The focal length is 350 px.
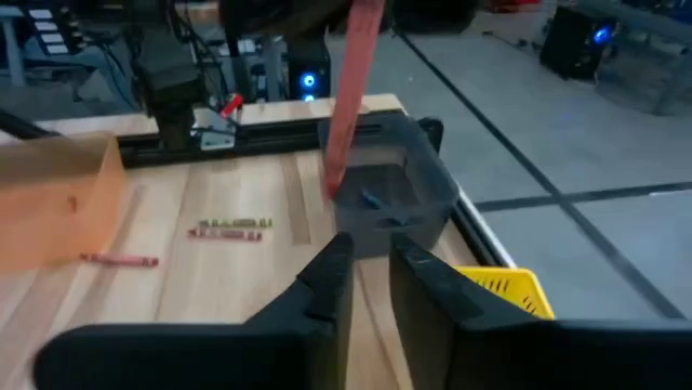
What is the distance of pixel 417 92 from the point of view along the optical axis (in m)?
2.732

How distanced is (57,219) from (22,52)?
1806mm

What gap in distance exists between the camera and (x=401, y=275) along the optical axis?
90mm

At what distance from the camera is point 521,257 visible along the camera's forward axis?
145.6 centimetres

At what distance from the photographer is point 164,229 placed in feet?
1.447

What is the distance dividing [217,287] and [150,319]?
68 mm

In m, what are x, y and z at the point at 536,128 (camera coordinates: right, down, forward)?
(1.288, -0.428, 2.332)

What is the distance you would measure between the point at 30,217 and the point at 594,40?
3.613 m

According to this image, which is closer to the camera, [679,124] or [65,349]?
[65,349]

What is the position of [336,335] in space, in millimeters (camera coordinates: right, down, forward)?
(-1, 25, 61)

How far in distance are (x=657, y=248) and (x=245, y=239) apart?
185.4 cm

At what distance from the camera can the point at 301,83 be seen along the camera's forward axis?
80.91 inches

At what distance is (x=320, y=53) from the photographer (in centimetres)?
200.7

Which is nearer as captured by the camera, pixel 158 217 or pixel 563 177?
pixel 158 217

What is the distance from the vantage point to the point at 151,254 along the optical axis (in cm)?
41.0

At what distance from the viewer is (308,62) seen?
1988mm

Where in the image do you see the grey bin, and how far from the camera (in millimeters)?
(426,178), 478 millimeters

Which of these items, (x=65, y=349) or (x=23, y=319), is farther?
(x=23, y=319)
